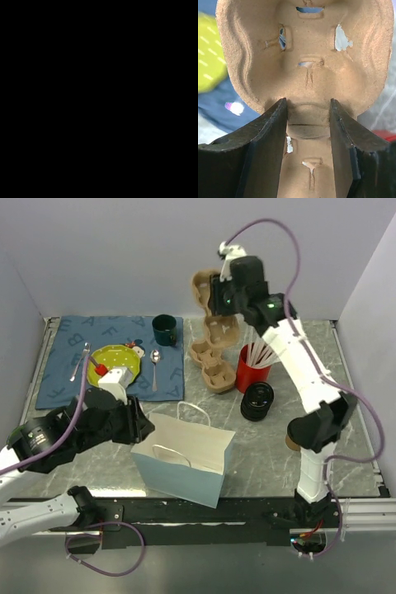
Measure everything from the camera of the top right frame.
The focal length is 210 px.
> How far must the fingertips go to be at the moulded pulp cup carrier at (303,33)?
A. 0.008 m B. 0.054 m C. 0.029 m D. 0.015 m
B.
